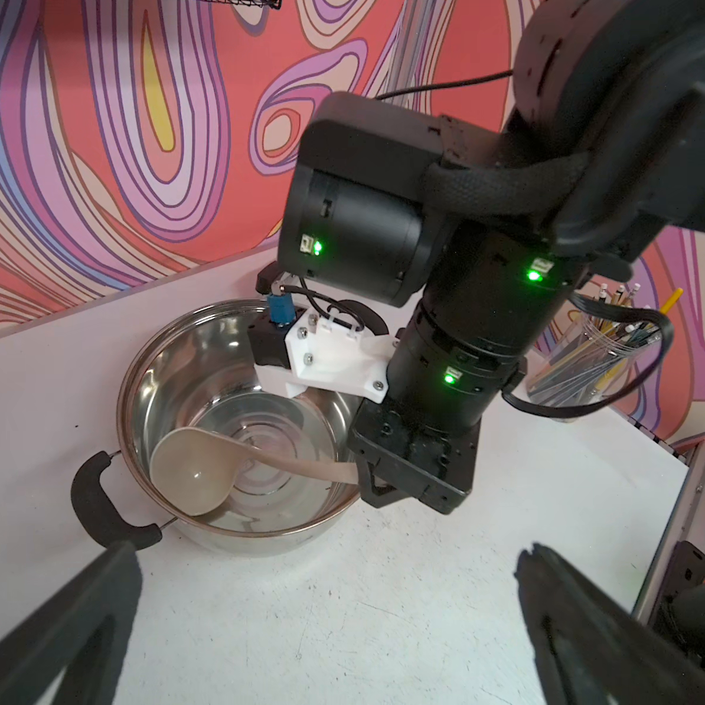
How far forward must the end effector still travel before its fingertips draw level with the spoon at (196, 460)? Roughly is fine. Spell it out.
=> Twenty-three centimetres.
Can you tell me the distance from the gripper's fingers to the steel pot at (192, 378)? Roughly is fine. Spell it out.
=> Thirty-nine centimetres.
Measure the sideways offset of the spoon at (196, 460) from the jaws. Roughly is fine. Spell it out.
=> Thirteen centimetres to the left.
